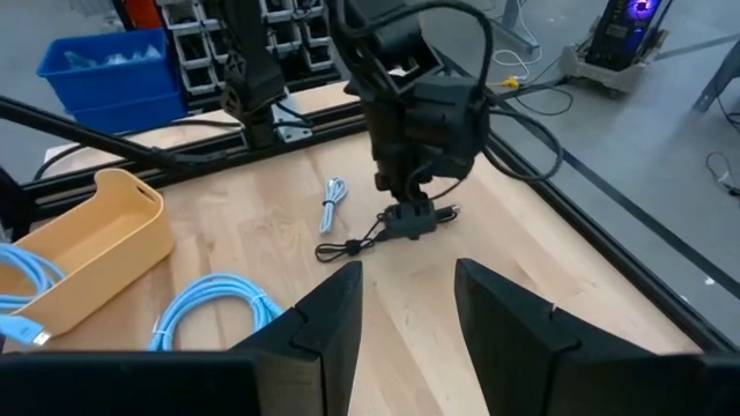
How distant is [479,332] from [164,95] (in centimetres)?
224.7

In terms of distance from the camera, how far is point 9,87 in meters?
2.255

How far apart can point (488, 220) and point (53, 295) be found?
0.534 meters

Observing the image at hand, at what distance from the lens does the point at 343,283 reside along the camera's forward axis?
0.085 m

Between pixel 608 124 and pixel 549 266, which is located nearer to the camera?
pixel 549 266

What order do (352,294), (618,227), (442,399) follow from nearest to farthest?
(352,294) → (442,399) → (618,227)

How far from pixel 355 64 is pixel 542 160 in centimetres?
184.1

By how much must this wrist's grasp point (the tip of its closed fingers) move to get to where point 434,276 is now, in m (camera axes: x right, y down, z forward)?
(0.070, 0.068, 0.373)

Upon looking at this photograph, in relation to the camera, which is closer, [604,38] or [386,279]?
[386,279]

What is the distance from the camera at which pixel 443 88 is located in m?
0.332

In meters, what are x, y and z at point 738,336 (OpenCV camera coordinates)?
(1.282, 0.444, 1.292)

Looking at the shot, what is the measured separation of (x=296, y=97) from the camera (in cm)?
76.1

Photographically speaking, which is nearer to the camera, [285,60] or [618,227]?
[618,227]

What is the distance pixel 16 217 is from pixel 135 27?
2066 millimetres

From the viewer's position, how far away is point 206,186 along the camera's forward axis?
59.8cm

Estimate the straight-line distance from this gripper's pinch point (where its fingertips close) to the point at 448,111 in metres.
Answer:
0.254

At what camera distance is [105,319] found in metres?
0.442

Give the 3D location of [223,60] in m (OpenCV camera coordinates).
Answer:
(-0.794, -0.803, 1.991)

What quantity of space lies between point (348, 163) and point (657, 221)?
5.506 ft

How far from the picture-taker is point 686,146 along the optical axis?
200.6 centimetres

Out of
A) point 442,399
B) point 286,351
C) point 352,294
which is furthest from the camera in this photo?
point 442,399

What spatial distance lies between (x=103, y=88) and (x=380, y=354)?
6.860 feet

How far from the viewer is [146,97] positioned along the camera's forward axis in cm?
192.0

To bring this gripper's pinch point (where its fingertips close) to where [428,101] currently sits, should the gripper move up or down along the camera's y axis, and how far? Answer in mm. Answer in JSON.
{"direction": "up", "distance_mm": 119}

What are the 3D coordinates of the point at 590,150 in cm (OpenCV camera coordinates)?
(118.3, -32.1, 200.2)

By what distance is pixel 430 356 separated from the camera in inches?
16.23

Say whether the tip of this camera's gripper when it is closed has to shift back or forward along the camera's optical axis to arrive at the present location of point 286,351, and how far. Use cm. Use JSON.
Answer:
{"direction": "back", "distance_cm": 5.3}
